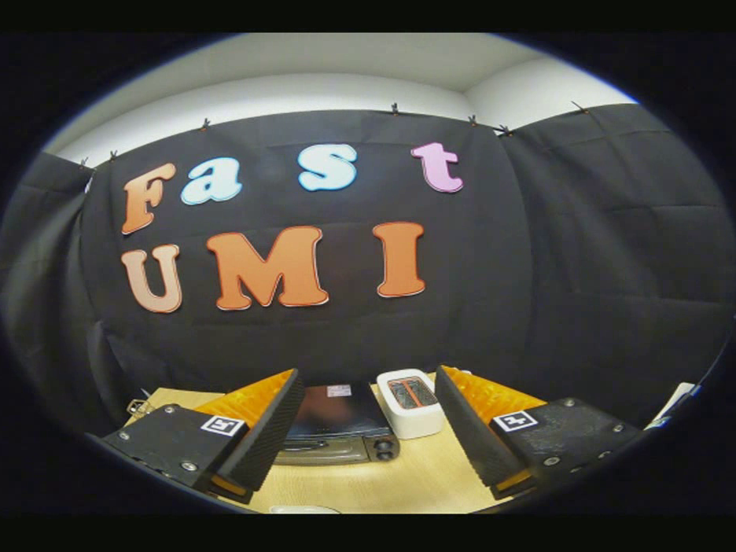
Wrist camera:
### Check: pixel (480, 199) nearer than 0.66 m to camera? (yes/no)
No.

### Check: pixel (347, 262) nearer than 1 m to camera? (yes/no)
Yes.

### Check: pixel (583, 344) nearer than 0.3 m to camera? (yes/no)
No.

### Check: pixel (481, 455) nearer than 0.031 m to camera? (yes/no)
No.

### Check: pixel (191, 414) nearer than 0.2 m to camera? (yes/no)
Yes.

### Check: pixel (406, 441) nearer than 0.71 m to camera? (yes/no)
Yes.

